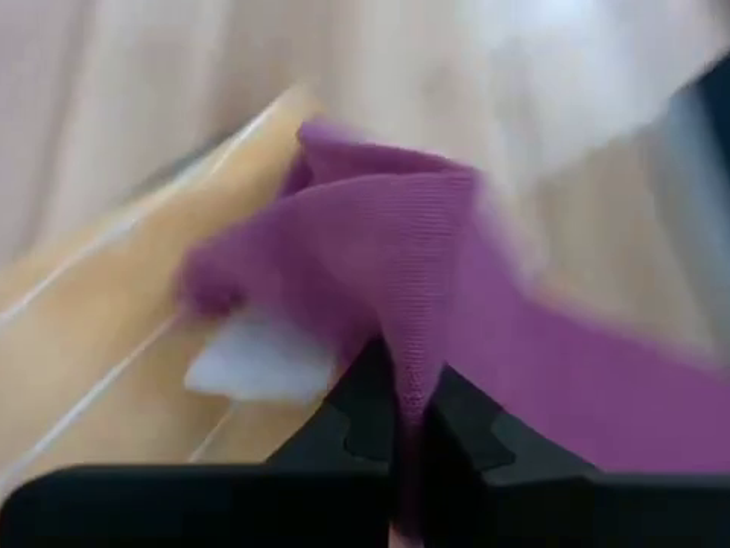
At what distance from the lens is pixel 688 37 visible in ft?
1.602

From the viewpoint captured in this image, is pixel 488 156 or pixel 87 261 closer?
pixel 87 261

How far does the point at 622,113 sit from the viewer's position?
37.2 cm

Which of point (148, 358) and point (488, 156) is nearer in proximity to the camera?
point (148, 358)

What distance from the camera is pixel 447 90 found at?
29.2 cm

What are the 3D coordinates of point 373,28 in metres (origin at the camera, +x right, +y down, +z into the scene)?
(0.005, -0.142, 0.285)

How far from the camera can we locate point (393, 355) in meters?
0.091

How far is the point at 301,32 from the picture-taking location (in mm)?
258

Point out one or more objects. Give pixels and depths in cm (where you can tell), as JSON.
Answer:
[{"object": "white label", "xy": [257, 366]}, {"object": "maroon towel", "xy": [406, 338], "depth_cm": 8.9}]

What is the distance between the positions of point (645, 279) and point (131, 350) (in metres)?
0.286

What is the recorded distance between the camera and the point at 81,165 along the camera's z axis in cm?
17.9

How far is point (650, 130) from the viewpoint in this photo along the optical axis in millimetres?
363

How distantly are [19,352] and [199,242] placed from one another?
0.066 m

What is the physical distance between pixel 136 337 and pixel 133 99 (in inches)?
4.00

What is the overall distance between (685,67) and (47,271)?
531 millimetres

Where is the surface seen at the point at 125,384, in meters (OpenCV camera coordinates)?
(-0.078, 0.036, 0.156)

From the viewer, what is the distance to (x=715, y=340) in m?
0.307

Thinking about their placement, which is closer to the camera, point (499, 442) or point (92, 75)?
point (499, 442)
